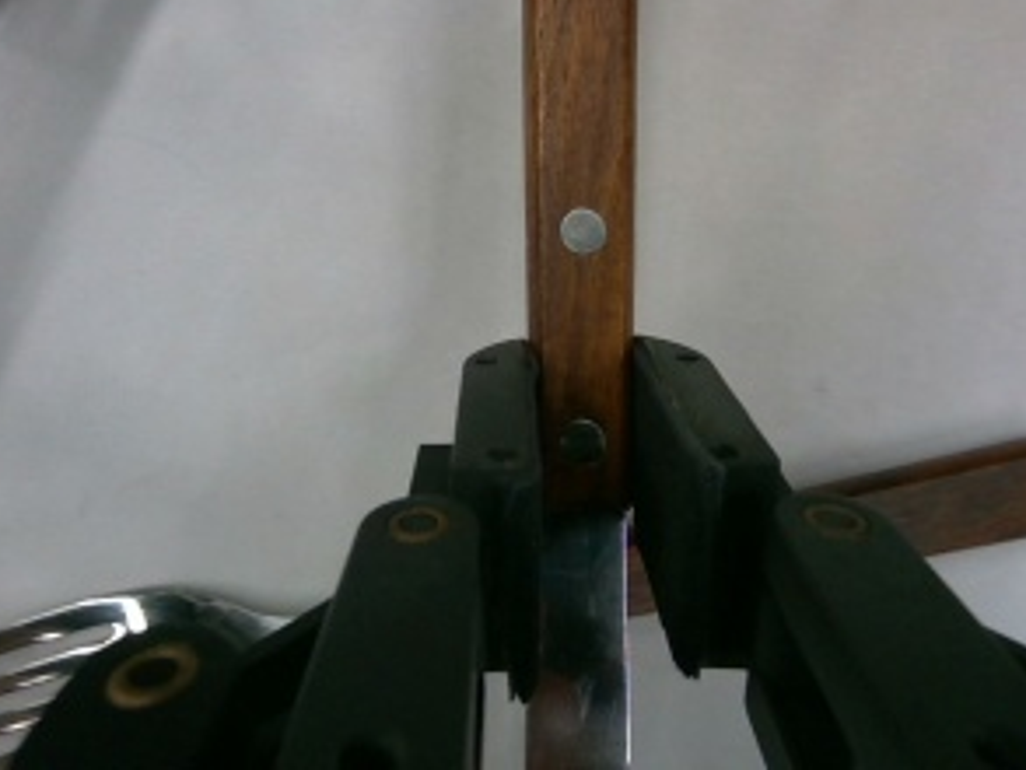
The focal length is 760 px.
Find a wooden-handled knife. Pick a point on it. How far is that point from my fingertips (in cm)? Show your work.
Where the fingertips would meet: at (586, 394), depth: about 11.2 cm
Wooden-handled knife: at (579, 155), depth: about 8.6 cm
Forward = object depth - fingertip depth = 8.6 - 11.2 = -2.6 cm
Right of the fingertips: about -0.3 cm
Down from the fingertips: about -2.9 cm
Distance = sqrt(forward^2 + right^2 + down^2) = sqrt((-2.6)^2 + (-0.3)^2 + (-2.9)^2) = 3.9 cm
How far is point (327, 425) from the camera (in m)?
0.126
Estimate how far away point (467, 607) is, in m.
0.057
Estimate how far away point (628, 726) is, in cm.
8.8
